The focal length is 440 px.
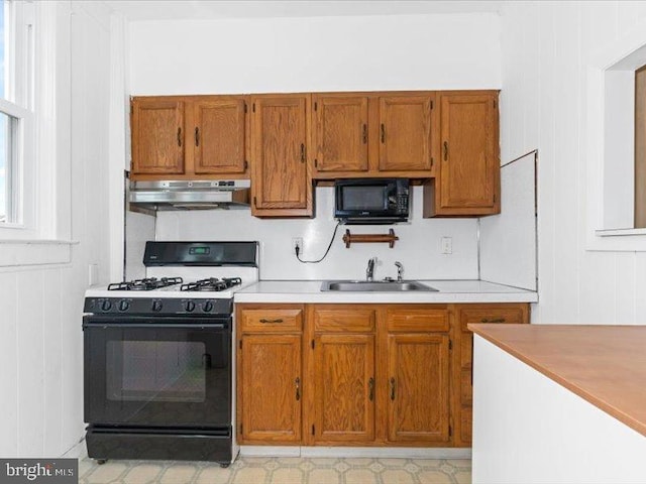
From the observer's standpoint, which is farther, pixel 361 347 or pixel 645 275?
pixel 361 347

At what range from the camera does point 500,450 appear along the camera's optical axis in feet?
3.88

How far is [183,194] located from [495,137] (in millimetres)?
1961

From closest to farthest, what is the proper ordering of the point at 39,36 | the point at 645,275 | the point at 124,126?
the point at 645,275
the point at 39,36
the point at 124,126

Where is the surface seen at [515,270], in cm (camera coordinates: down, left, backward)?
(17, -112, -254)

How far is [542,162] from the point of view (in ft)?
7.23

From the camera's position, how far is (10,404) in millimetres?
1898

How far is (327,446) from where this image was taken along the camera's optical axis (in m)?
2.40

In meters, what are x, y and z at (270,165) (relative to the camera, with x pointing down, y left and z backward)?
(-0.48, 0.34, -2.77)

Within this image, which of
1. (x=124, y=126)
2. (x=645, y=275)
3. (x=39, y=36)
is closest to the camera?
(x=645, y=275)

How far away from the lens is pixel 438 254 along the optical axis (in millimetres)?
3059

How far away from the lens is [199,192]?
262 cm

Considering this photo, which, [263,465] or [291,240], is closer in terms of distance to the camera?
[263,465]

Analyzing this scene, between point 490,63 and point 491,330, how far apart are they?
83.7 inches

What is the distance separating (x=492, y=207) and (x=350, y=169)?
91 cm

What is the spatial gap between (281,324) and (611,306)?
5.00 ft

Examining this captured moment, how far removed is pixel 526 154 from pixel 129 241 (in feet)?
8.04

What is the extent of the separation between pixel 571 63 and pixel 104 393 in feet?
9.17

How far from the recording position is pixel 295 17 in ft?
9.27

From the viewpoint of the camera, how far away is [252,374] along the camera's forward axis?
2381 millimetres

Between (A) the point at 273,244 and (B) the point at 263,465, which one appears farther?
(A) the point at 273,244

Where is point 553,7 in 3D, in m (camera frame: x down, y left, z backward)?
(-1.12, -1.10, -2.08)

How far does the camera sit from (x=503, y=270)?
8.86 feet
